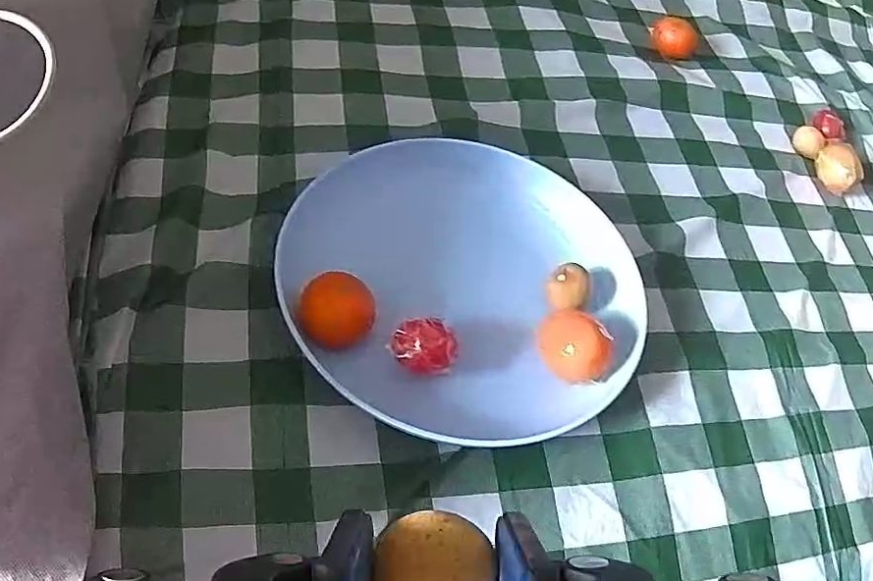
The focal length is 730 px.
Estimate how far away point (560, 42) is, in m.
0.522
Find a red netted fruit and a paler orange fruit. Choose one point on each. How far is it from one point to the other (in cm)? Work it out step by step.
Red netted fruit: pixel (425, 345), depth ≈ 33.9 cm
Paler orange fruit: pixel (574, 345), depth ≈ 35.0 cm
Difference across the image ≈ 7.2 cm
Depth difference = 35.0 - 33.9 = 1.1 cm
Distance = sqrt(difference across the image^2 + depth difference^2) = sqrt(7.2^2 + 1.1^2) = 7.3 cm
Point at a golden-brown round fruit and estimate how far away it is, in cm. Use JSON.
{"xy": [435, 568], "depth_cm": 13.3}
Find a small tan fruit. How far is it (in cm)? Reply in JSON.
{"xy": [570, 284], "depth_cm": 37.7}
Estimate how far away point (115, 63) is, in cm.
34.7
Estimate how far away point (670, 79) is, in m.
0.520
